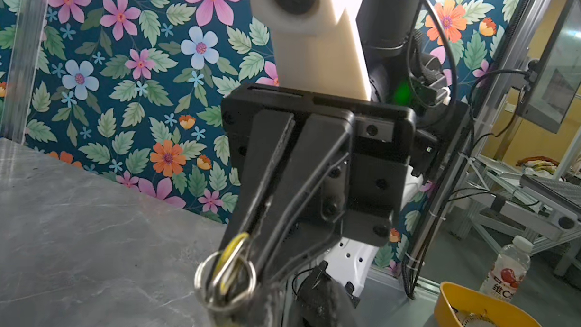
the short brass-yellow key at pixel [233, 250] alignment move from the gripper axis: left by 2cm; up by 0cm
